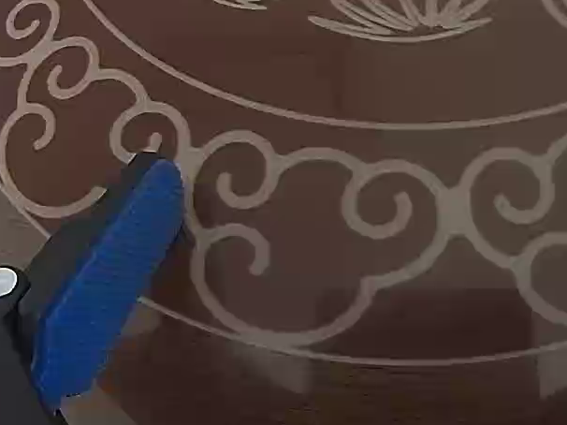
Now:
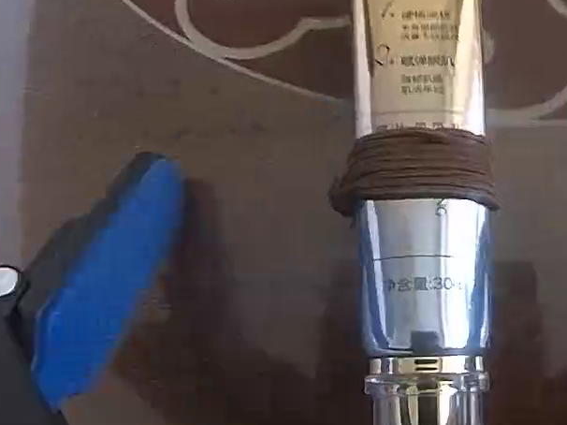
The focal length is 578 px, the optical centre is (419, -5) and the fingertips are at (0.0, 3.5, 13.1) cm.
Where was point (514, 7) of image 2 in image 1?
[301, 214]
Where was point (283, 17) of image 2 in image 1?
[79, 180]
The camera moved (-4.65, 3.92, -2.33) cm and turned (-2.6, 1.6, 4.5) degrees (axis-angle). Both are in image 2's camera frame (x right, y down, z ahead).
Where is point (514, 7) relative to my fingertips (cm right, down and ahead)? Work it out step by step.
Same point in image 1: (301, 214)
Lens distortion: noticeable, but triangulation still works here
Without the rotation = (301, 214) rotated by (2.6, -1.6, -4.5) degrees = (303, 195)
Shift in x = 303 - 514 = -211 px
Pixels from centre = 303 - 419 = -116 px
Depth = (focal length × move right - pixels from centre × move ahead) / shift = (578 × (-4.65) - (-116) × (-2.33)) / (-211) = (-2687.7 - 270.28) / (-211) = -2957.98 / (-211) = 14.0 cm
Right of the camera = (x - centre x) × depth / focal length = (514 - 419) × 14.0 / 578 = 2.3 cm
Down from the camera = (y - centre y) × depth / focal length = (7 - (-5)) × 14.0 / 578 = 0.3 cm
Offset = (right, down, depth) - fingertips = (2.3, 0.3, 14.0) - (0.0, 3.5, 13.1) = (2.3, -3.2, 0.9) cm
Between the fingers? no
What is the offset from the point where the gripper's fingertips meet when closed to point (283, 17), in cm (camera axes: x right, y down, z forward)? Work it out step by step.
Same point in image 1: (79, 180)
Lens distortion: too large to triangulate
Depth ≈ 13.6 cm
Right of the camera = (x - centre x) × depth / focal length = (283 - 419) × 13.6 / 578 = -3.2 cm
Down from the camera = (y - centre y) × depth / focal length = (17 - (-5)) × 13.6 / 578 = 0.5 cm
Offset = (right, down, depth) - fingertips = (-3.2, 0.5, 13.6) - (0.0, 3.5, 13.1) = (-3.2, -3.0, 0.5) cm
Between the fingers? no
